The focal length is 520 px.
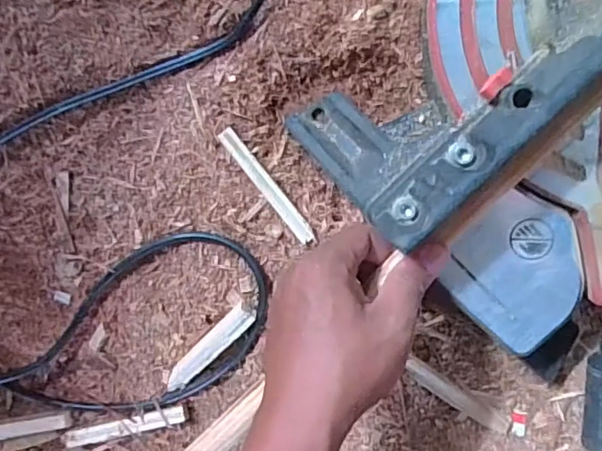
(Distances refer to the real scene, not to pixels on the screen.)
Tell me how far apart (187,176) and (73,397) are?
0.739 feet

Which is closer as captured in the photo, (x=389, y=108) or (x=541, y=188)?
(x=541, y=188)

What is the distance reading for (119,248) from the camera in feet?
1.462

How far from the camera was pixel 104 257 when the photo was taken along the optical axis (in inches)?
17.60

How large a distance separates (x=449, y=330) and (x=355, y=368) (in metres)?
0.160

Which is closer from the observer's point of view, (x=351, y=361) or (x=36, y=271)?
(x=351, y=361)

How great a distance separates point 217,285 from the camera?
0.430 metres

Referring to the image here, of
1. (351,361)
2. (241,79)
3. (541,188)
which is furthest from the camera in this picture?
(241,79)

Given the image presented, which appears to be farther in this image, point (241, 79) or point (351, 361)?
point (241, 79)

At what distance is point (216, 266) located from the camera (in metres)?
0.430

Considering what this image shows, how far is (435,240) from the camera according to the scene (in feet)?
1.063

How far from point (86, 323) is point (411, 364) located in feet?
0.914

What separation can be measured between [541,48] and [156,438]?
16.73 inches

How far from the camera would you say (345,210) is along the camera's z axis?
1.365 feet

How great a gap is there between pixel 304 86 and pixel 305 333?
212 mm

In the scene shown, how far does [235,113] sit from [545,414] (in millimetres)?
344

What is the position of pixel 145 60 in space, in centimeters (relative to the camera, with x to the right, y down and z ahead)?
(-12.6, -13.3, 42.3)

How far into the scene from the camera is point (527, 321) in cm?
34.4

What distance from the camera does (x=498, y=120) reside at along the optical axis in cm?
29.9

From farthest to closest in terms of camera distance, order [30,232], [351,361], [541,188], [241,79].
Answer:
1. [30,232]
2. [241,79]
3. [541,188]
4. [351,361]

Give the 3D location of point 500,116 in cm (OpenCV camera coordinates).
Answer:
(11.4, -6.2, 30.0)

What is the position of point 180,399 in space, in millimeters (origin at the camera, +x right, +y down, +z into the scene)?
(-103, 149, 451)

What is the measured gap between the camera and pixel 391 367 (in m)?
0.286
